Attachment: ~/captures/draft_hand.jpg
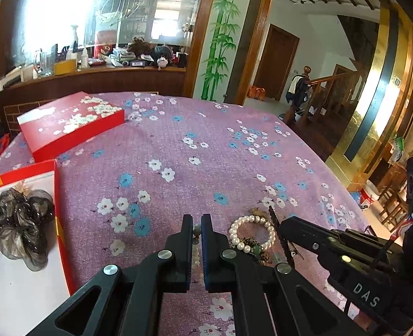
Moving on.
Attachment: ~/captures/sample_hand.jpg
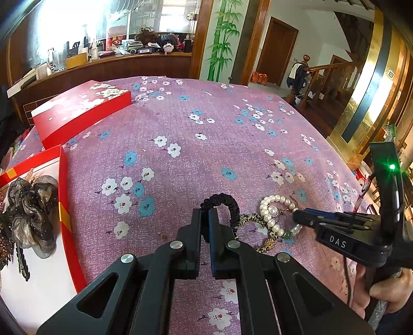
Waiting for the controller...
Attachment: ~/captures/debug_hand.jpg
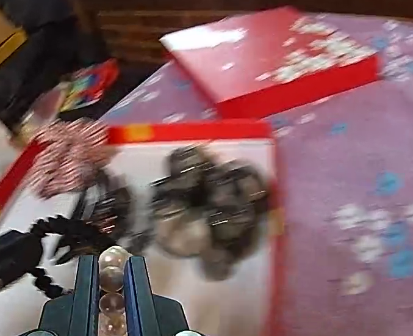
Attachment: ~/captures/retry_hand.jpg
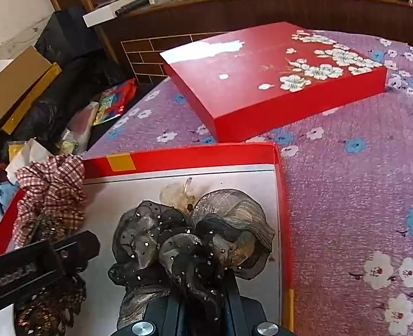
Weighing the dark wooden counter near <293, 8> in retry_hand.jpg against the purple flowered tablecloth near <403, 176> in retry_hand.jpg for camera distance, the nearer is the purple flowered tablecloth.
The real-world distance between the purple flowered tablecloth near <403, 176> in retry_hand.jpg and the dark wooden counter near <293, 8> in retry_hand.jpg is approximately 52.7 centimeters.
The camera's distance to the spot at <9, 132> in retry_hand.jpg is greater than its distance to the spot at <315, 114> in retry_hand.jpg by 49.2 centimeters.
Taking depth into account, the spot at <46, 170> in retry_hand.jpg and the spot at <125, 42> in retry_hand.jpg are 92.3 centimeters apart.
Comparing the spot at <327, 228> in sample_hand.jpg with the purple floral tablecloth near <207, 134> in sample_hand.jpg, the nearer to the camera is the spot at <327, 228> in sample_hand.jpg.
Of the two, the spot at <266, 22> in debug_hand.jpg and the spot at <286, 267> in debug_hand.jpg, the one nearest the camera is the spot at <286, 267> in debug_hand.jpg.
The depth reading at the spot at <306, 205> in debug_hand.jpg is 31.3 centimeters.
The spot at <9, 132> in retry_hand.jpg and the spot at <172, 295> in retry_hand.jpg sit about 97.3 centimeters from each other.
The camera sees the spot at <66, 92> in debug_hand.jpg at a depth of 108.9 centimeters.
